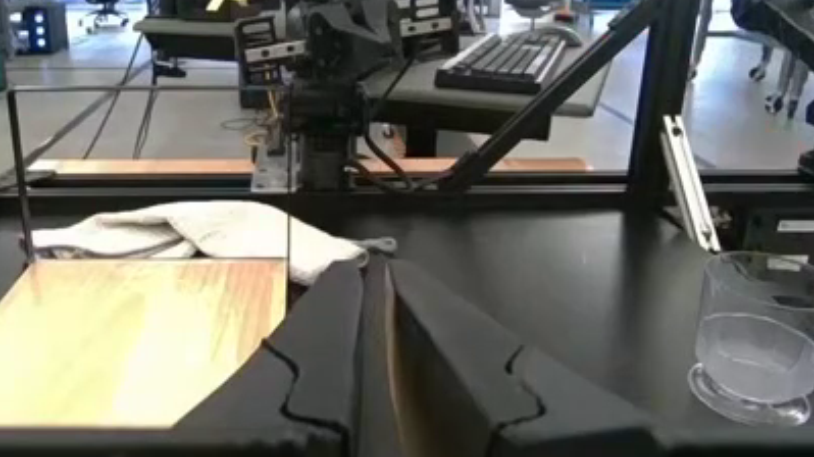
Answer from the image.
how far is the hand from the mug at (772, 317) at the finger tips
Measure in centimetres.
=> 38.8
